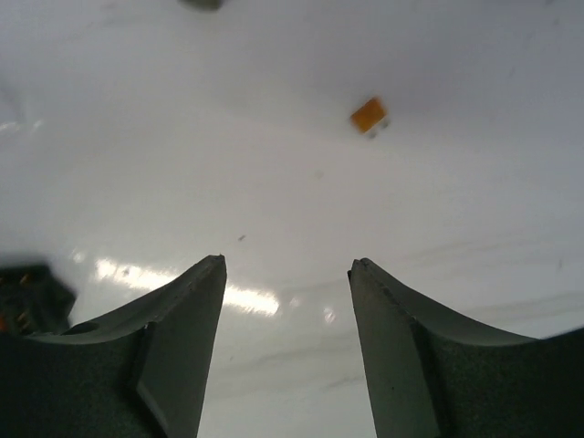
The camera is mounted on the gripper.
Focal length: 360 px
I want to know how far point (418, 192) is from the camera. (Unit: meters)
About 0.226 m.

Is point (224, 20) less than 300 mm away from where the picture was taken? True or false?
true

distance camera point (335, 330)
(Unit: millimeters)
Roughly 259 mm.

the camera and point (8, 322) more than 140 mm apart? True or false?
true

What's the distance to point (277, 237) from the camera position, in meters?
Estimated at 0.234 m.

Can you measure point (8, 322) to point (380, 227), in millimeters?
Best guess: 239 mm.

